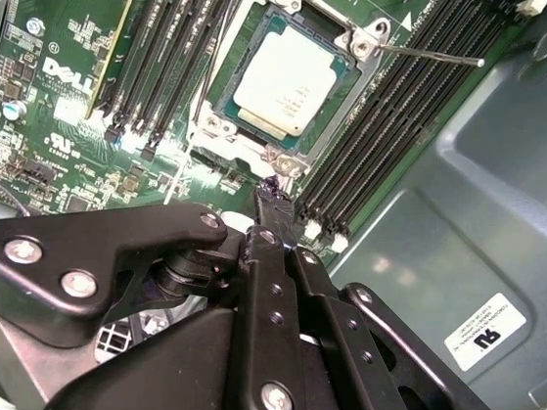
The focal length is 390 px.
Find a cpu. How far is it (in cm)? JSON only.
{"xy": [292, 79], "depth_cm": 19.5}
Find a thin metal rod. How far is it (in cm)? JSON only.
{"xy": [433, 55], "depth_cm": 15.0}
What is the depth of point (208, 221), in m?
0.115
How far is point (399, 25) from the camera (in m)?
0.190
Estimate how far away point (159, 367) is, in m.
0.067
